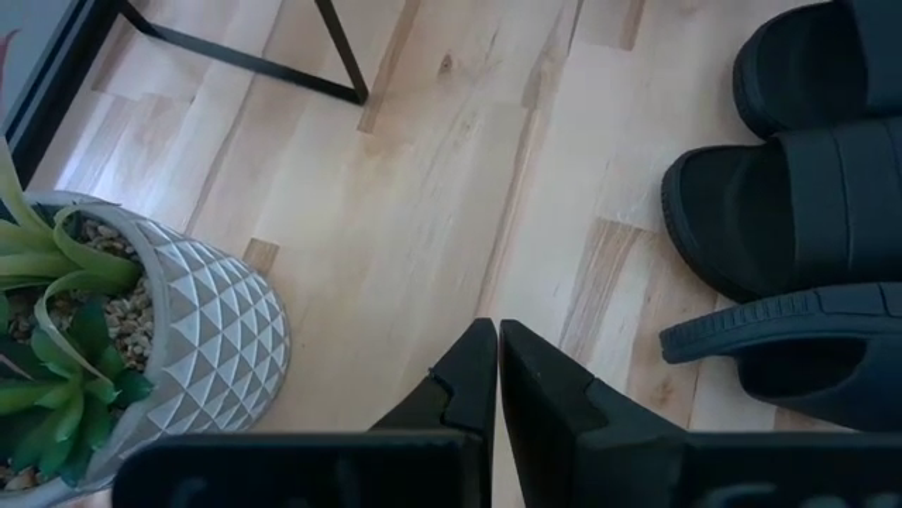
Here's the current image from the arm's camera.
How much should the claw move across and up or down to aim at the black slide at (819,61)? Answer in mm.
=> Right by 216 millimeters / up by 75 millimeters
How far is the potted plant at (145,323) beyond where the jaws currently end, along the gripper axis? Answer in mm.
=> 67 millimeters
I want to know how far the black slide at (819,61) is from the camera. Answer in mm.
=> 281 millimeters
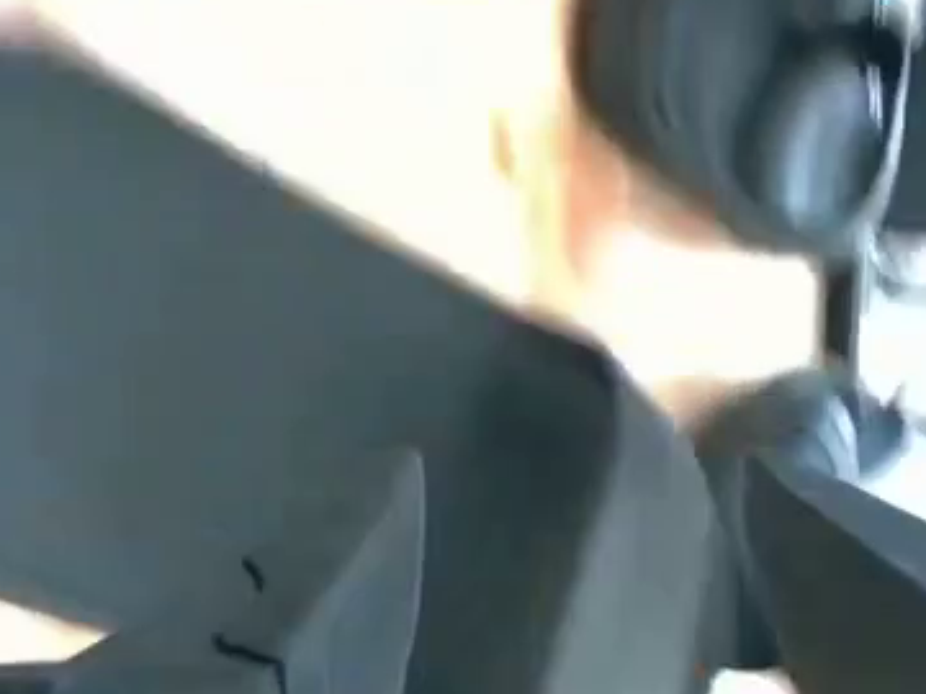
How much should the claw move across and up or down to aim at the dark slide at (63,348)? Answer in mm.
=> Left by 89 millimeters / up by 6 millimeters
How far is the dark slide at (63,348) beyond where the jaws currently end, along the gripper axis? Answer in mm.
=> 35 millimeters
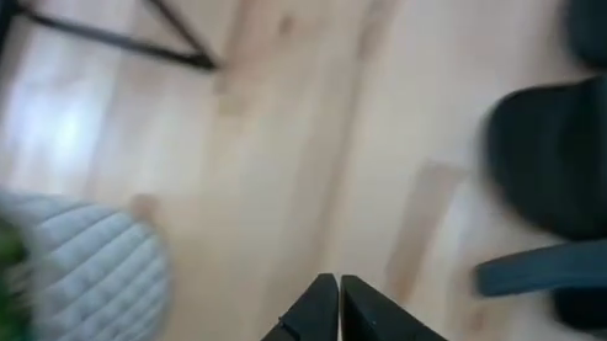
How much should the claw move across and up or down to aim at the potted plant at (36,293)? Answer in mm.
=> Left by 154 millimeters / down by 54 millimeters
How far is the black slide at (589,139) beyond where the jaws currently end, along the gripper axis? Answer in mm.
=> 148 millimeters
